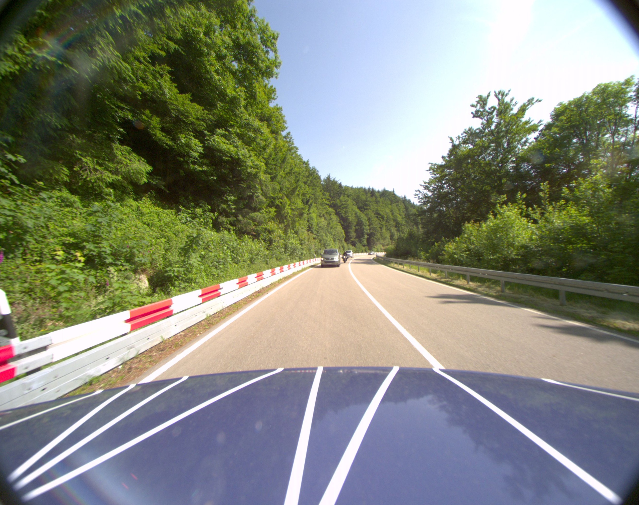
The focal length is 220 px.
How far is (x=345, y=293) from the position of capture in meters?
8.97

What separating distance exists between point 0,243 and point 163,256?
12.7 ft

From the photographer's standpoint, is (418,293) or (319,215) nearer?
(418,293)

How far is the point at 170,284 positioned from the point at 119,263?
4.39 ft

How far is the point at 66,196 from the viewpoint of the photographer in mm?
7083

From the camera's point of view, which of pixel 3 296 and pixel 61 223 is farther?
pixel 61 223

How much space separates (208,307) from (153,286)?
186 centimetres

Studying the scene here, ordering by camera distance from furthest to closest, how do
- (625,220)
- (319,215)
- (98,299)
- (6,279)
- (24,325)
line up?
(319,215)
(625,220)
(98,299)
(6,279)
(24,325)

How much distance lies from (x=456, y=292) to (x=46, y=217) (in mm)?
12370

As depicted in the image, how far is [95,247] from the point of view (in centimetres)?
609

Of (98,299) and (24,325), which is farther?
(98,299)

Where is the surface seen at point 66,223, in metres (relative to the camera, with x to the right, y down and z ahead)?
(-6.96, -0.88, 6.15)

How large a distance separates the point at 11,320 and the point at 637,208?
1749cm

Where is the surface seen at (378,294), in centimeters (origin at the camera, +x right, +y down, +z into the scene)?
(223, 153, 869)

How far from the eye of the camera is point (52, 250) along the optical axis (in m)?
5.31

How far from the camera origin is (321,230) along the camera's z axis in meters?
65.3

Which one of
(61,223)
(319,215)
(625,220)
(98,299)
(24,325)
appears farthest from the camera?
(319,215)

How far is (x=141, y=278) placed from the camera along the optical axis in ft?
21.9

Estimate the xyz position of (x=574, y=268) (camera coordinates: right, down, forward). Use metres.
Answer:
(8.78, 0.46, 7.78)

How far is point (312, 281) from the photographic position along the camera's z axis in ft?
42.0

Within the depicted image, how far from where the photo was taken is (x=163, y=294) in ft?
22.7

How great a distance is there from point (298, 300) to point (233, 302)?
220 centimetres

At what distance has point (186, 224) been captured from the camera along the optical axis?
1246 cm
